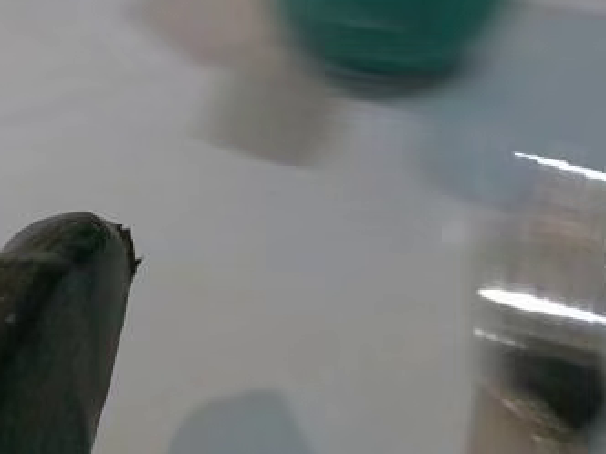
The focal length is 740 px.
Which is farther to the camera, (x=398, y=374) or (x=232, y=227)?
(x=232, y=227)

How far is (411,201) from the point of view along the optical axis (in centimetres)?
16.5

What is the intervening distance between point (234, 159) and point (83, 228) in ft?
0.28

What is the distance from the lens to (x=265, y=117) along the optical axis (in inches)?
7.28

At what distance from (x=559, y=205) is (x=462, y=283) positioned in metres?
0.04

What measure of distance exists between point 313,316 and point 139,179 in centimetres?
5.2

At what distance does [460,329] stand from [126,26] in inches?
5.20

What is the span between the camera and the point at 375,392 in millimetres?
127

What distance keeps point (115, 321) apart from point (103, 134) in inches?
3.39

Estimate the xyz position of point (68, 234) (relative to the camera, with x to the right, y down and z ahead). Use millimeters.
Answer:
(-27, 1, 87)

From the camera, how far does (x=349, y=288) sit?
144 mm

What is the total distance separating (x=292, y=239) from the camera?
15.3 centimetres

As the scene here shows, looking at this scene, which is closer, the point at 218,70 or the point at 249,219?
the point at 249,219

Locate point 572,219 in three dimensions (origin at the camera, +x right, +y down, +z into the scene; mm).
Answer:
(60, -2, 164)

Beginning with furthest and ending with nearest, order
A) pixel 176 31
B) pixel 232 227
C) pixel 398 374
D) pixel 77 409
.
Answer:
pixel 176 31 → pixel 232 227 → pixel 398 374 → pixel 77 409

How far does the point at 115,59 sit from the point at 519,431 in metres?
0.14

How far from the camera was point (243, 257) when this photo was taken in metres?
0.15

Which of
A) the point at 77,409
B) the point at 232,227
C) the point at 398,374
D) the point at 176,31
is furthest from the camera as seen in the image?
the point at 176,31

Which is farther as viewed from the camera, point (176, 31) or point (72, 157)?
point (176, 31)

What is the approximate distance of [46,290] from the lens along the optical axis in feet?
0.24

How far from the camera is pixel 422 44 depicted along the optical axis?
173mm

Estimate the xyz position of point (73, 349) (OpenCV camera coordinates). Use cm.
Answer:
(-2.4, 1.3, 7.9)

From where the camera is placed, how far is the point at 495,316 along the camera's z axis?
0.14m
